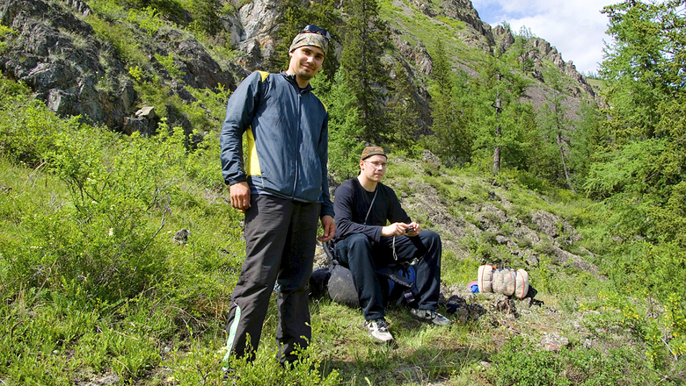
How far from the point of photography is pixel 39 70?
836 centimetres

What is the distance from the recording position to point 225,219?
5918 mm

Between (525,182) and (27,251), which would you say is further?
(525,182)

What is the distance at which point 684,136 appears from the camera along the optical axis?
37.6ft

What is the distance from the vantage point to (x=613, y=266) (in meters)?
12.4

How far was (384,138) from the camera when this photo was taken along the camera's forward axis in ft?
80.9

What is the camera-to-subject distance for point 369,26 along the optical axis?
25.3 meters

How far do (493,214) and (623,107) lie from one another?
6589 millimetres

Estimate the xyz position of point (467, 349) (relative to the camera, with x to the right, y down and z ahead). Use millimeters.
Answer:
(1064, 1338, 3104)

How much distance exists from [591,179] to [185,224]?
14.5 m

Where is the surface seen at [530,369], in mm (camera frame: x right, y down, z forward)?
(1305, 1230, 2541)

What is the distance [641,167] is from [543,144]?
3018cm

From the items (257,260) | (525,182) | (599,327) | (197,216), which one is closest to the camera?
(257,260)

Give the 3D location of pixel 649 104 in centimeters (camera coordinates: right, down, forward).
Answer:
(1074, -310, 1277)

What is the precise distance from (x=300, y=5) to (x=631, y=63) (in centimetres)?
2358

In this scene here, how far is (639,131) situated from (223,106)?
49.4 feet

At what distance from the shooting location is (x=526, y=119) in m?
40.3

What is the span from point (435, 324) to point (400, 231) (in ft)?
3.19

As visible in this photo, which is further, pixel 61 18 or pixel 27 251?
pixel 61 18

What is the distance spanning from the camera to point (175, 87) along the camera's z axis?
509 inches

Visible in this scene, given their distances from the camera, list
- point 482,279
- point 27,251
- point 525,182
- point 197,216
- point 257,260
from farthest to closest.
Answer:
point 525,182
point 197,216
point 482,279
point 27,251
point 257,260

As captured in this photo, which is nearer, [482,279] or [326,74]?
[482,279]

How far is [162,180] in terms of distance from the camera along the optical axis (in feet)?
10.6
